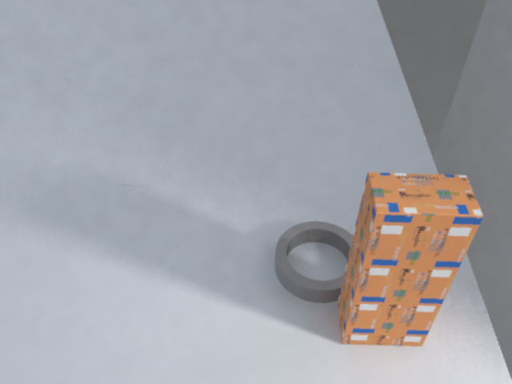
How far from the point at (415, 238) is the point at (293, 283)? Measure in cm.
18
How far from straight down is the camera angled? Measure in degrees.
46
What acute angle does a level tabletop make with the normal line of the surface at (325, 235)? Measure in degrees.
0
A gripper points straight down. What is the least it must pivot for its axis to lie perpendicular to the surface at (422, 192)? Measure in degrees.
0
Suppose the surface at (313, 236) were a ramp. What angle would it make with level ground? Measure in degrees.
90
